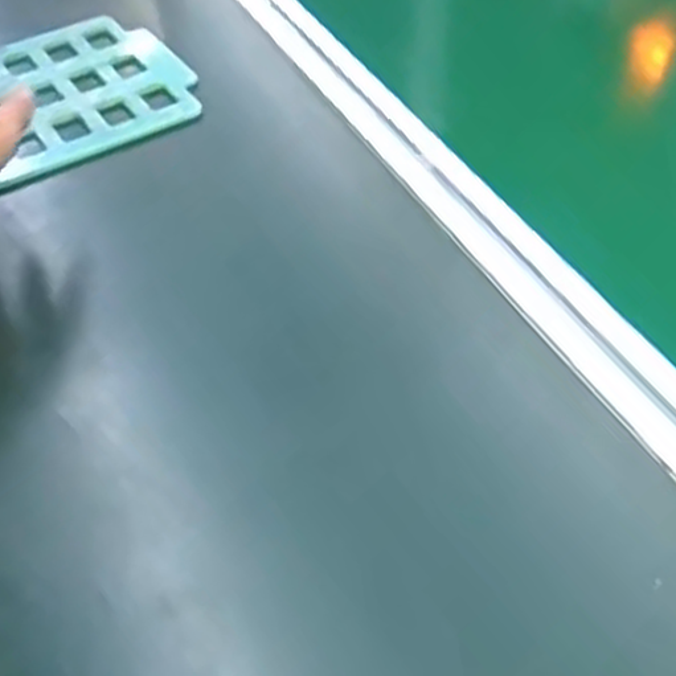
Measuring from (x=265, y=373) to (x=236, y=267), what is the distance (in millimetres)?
70

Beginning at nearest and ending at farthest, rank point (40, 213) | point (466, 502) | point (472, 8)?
1. point (466, 502)
2. point (40, 213)
3. point (472, 8)

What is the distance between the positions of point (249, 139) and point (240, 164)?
24mm

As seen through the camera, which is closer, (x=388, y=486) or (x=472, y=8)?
(x=388, y=486)

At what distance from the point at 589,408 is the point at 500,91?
143.5cm

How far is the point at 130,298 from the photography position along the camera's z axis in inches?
23.81

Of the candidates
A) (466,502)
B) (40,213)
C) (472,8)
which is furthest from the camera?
(472,8)

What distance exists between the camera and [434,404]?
0.570 meters

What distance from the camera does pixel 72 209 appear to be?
628 mm

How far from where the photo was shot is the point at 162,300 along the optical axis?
606mm

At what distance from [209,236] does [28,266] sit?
109 millimetres

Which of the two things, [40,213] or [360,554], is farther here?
[40,213]

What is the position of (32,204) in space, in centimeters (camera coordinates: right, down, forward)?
(-19.1, -8.4, 62.7)

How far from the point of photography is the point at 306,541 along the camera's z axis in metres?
0.569

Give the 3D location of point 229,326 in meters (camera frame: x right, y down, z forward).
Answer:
(-0.065, -0.007, 0.599)

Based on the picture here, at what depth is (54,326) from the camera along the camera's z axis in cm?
59.0

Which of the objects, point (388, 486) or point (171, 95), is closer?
point (388, 486)

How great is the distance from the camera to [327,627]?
0.547 meters

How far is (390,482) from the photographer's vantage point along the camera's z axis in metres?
0.565

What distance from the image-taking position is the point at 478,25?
1781 mm

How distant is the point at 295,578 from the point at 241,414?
0.096m

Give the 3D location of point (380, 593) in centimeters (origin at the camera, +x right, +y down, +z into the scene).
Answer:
(2.3, 13.8, 55.5)

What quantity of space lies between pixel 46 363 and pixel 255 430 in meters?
0.125
